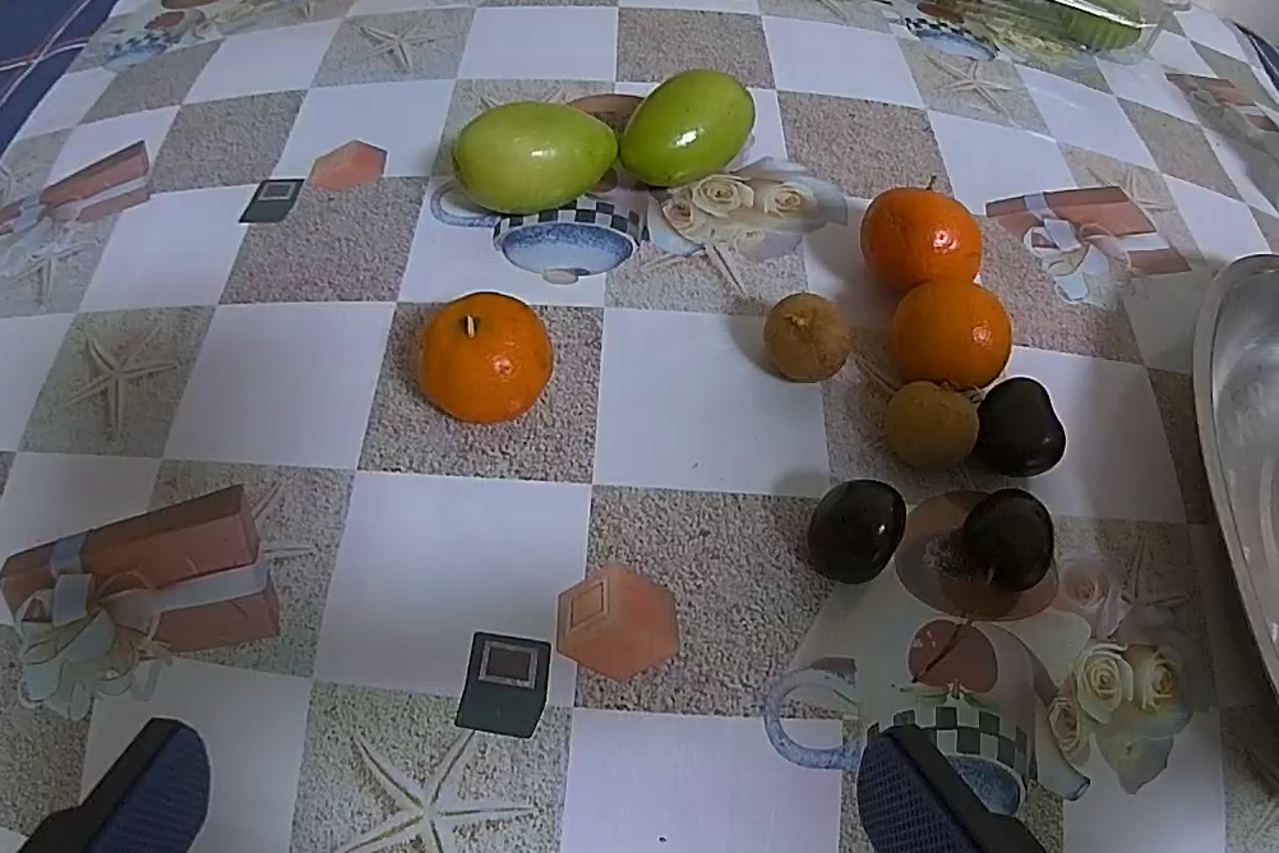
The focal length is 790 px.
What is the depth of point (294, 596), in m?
0.200
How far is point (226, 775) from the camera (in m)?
0.180
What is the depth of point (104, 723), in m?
0.187
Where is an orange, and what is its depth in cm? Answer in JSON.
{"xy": [488, 360], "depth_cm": 19.7}
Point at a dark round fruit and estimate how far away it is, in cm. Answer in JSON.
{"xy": [857, 521], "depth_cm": 17.7}
